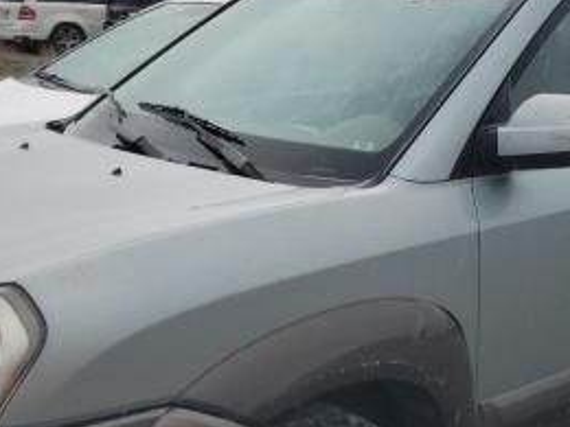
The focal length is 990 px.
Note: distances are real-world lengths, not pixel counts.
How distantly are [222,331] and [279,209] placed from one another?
31cm

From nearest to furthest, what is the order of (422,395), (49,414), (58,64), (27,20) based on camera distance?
(49,414) → (422,395) → (58,64) → (27,20)

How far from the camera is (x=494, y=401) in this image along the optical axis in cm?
227

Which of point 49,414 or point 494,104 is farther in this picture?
point 494,104

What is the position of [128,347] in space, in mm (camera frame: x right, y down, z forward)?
(-266, 228, 1708)

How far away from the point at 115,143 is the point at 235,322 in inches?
37.8

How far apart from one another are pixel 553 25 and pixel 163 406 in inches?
54.0

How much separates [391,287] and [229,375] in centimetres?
42

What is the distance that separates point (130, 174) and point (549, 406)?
1.14 metres

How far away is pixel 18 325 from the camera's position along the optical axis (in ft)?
5.59

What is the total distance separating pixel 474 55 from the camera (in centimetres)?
231

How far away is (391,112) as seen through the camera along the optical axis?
2312mm

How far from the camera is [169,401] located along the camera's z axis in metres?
1.74

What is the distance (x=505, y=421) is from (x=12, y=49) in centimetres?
1978

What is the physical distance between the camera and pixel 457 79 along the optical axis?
2.28m

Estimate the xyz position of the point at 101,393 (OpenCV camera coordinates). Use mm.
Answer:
(-306, 302, 1685)

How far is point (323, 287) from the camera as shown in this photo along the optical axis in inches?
76.0

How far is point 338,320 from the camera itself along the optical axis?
1.93 meters

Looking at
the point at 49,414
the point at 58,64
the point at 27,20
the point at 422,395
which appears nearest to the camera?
the point at 49,414

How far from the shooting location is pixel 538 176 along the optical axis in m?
2.30

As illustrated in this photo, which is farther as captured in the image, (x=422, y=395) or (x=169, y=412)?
(x=422, y=395)

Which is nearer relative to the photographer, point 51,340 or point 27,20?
point 51,340

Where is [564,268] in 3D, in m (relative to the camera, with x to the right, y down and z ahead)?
(0.66, 0.13, 2.31)
